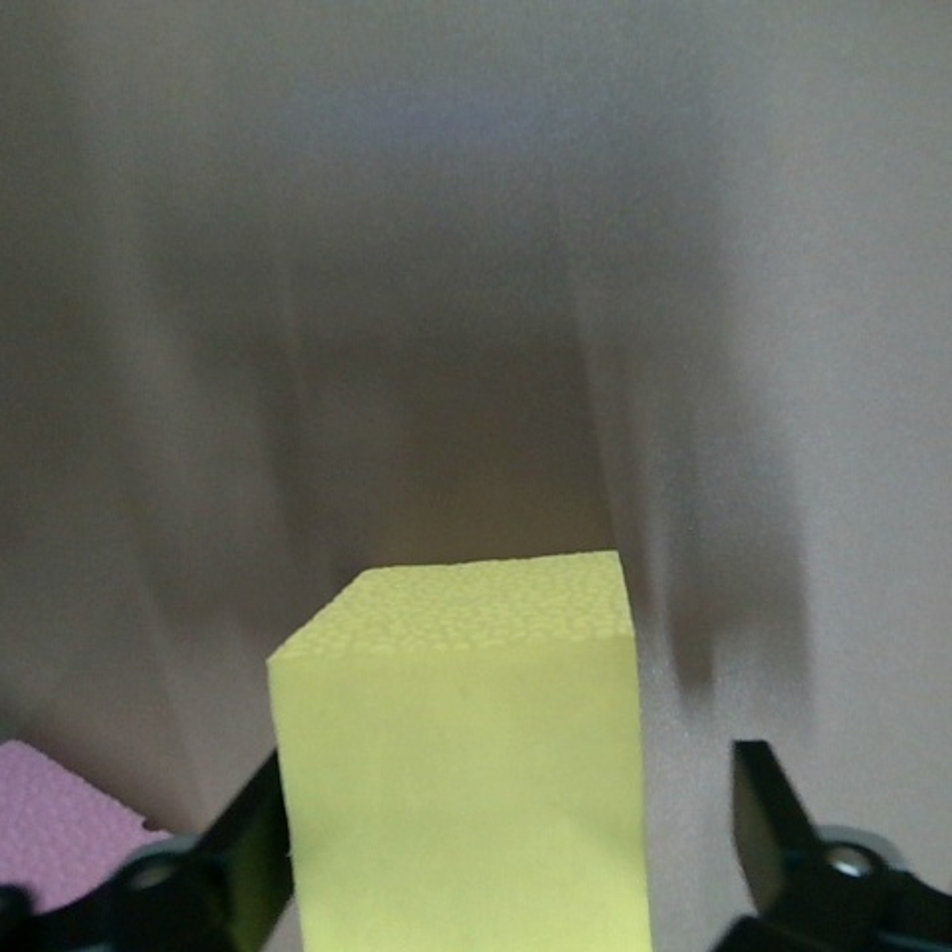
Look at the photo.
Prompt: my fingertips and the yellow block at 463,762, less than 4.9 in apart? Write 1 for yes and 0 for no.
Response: 1

